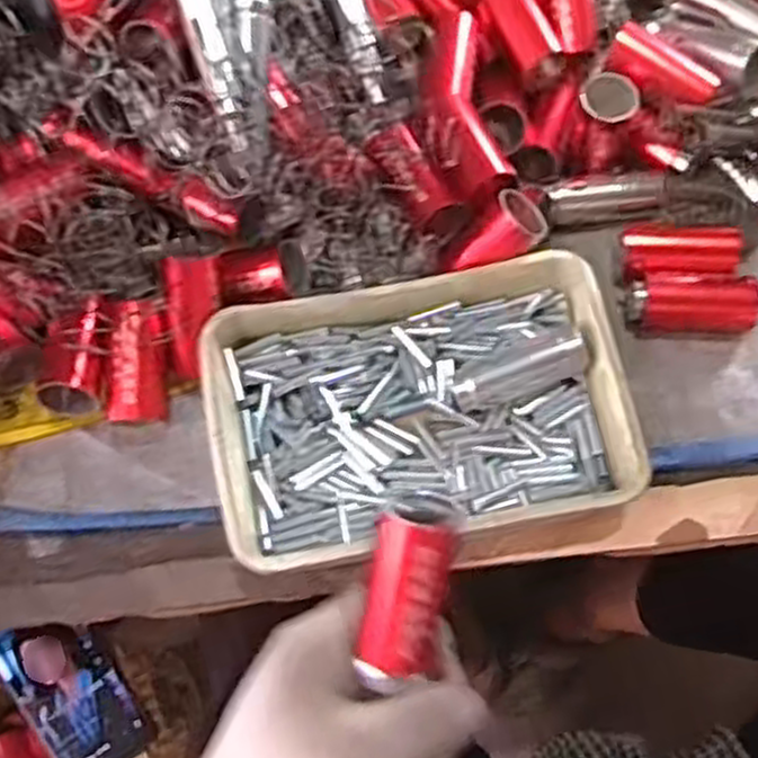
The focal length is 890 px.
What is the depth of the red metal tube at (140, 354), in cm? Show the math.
Edges: (137, 300), (136, 424)
Real span ≈ 6.4 cm
Span in the image = sqrt((137 - 136)^2 + (424 - 300)^2) = 124 px
Distance = focal length * real span / span in the image = 890 * 6.4 / 124 = 45.9 cm
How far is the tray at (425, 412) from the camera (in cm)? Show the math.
Edges: (211, 455), (628, 380)
Real span ≈ 21.6 cm
Span in the image = sqrt((628 - 211)^2 + (455 - 380)^2) = 424 px
Distance = focal length * real span / span in the image = 890 * 21.6 / 424 = 45.3 cm
